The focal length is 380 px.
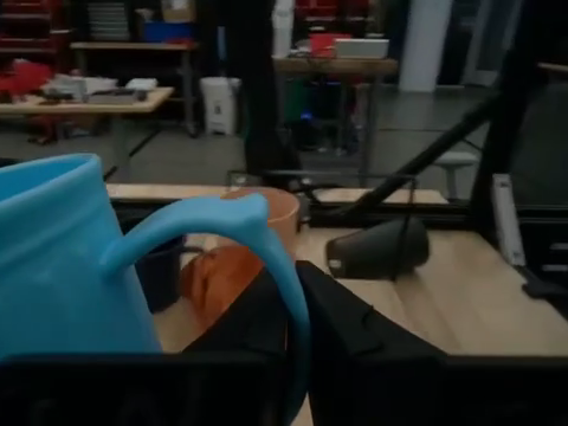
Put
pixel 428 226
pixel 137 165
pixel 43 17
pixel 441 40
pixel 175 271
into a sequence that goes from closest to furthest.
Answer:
pixel 175 271
pixel 428 226
pixel 137 165
pixel 43 17
pixel 441 40

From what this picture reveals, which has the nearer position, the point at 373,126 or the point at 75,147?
the point at 373,126

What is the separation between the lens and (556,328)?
0.480m

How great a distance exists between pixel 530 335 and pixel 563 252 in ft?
1.120

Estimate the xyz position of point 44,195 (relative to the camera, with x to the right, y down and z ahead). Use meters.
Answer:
(-0.047, -0.003, 0.073)

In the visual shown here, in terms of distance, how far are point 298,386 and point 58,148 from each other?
4414 millimetres

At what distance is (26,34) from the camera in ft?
13.208

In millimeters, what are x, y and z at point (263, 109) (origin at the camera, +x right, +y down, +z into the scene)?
(-31, -150, 556)

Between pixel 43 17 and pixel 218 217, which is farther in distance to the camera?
pixel 43 17

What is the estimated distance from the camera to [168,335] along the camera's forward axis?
0.434 m

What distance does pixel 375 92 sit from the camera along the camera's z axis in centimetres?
228.2

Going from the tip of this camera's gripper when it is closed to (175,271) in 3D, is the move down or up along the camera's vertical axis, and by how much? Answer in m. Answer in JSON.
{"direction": "down", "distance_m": 0.051}

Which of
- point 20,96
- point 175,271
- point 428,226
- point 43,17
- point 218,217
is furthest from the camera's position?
point 43,17

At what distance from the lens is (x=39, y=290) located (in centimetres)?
7.2

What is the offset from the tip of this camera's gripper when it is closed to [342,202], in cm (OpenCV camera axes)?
(11.0, -4.0, 65.1)

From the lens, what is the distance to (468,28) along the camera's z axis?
5.357m

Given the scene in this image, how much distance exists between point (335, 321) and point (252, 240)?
22mm

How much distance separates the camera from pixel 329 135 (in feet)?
11.939

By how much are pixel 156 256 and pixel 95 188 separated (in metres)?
0.360

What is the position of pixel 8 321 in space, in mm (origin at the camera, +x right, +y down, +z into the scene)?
(-53, 21, 69)

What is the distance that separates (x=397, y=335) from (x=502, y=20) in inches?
258.30

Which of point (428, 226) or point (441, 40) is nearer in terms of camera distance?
point (428, 226)

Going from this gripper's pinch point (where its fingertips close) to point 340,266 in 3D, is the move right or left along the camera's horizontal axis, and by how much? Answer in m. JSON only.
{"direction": "right", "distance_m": 0.073}

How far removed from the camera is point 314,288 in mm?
86

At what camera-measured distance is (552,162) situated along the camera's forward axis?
4.012 ft

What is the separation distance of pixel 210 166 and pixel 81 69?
2.123m

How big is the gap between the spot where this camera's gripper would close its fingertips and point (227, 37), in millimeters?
464
